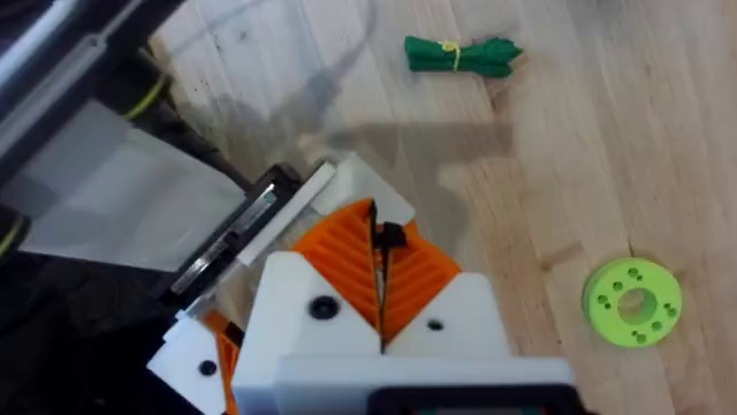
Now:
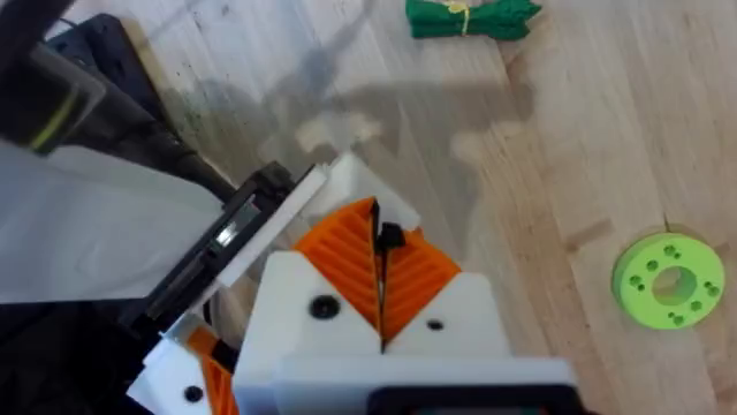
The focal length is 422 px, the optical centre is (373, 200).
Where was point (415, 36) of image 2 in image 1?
[411, 69]
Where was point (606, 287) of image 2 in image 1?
[576, 306]
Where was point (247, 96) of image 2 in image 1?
[256, 112]
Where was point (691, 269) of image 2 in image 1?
[652, 291]
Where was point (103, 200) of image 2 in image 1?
[154, 179]
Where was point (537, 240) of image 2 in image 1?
[514, 258]
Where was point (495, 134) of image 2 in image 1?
[480, 160]
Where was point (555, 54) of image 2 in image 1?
[534, 92]
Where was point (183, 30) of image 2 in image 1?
[203, 51]
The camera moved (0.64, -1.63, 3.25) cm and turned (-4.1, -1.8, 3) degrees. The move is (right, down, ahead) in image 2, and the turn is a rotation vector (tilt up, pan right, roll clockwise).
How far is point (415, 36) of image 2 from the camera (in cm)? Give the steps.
In image 1: (411, 69)
Lens distortion: small
Without the rotation = (411, 69) rotated by (4.1, 1.8, -3) degrees = (418, 32)
Parallax in y = 32 - 36 = -4 px, too small to triangulate
Depth ≈ 34.4 cm
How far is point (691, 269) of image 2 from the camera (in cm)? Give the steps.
In image 1: (652, 291)
Lens distortion: small
Without the rotation = (652, 291) rotated by (4.1, 1.8, -3) degrees = (672, 246)
Parallax in y = 246 - 269 = -23 px
Pixels from centre = 246 - 200 = 46 px
Depth = (focal length * move down - pixels from centre * move ahead) / parallax = (422 * (-1.63) - 46 * 3.25) / (-23) = (-687.86 - 149.5) / (-23) = -837.36 / (-23) = 36.4 cm
